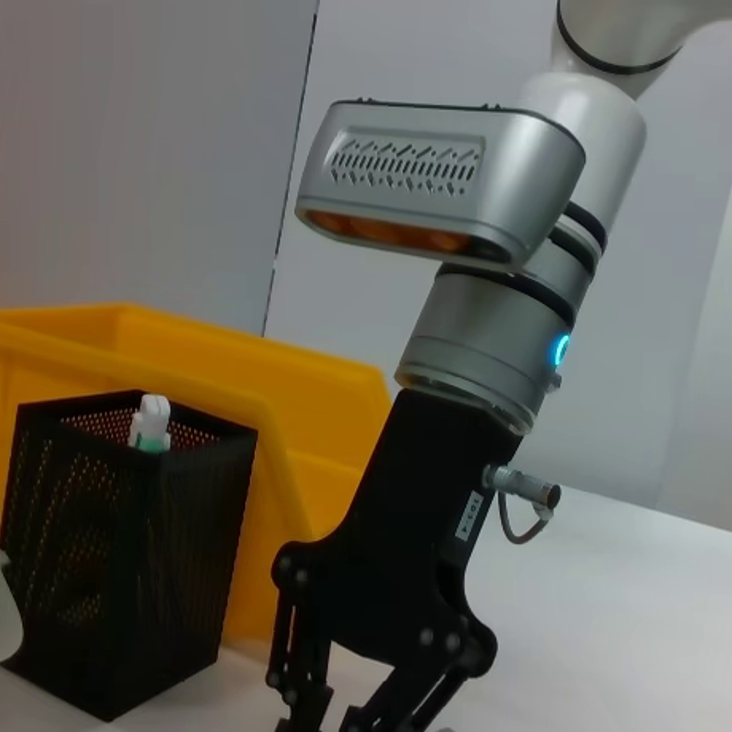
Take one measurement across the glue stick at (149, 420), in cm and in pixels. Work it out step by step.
Physical span ≈ 2.2 cm
Opposite edges: (149, 395), (149, 452)
Apparent span = 452 - 395 = 57 px
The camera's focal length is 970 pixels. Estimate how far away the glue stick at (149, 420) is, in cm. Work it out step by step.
Depth = focal length * physical span / apparent span = 970 * 2.2 / 57 = 37.4 cm
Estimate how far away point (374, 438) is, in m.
0.556
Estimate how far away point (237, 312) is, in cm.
90.5
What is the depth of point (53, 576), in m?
0.388
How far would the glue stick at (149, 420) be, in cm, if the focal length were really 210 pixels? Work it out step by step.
Depth = focal length * physical span / apparent span = 210 * 2.2 / 57 = 8.1 cm
